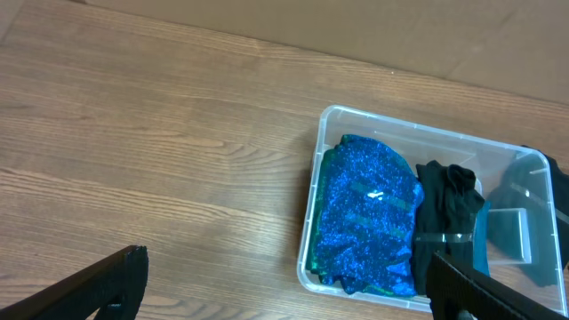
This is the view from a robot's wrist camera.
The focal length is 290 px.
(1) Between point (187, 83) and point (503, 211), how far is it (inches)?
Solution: Approx. 26 in.
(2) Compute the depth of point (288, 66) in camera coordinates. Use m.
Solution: Approx. 0.64 m.
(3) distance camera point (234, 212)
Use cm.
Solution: Approx. 53 cm.
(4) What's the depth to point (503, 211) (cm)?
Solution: Approx. 51 cm.
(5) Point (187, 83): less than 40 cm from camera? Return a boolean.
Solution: False
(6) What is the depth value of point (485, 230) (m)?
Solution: Approx. 0.50 m.
